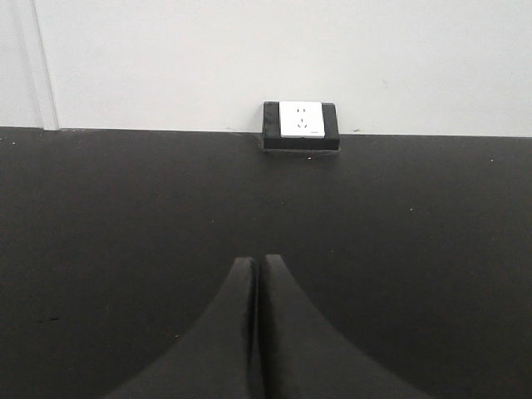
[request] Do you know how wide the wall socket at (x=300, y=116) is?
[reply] approximately 8.4 cm
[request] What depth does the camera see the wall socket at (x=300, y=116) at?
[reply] approximately 80.5 cm
